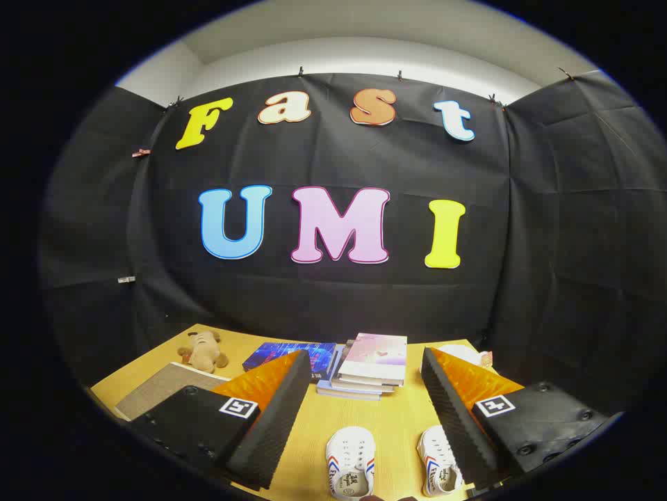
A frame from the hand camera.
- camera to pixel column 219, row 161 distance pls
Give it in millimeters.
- around 884 mm
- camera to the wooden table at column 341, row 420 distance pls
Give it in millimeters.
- around 375 mm
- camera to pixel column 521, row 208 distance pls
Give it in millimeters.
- around 802 mm
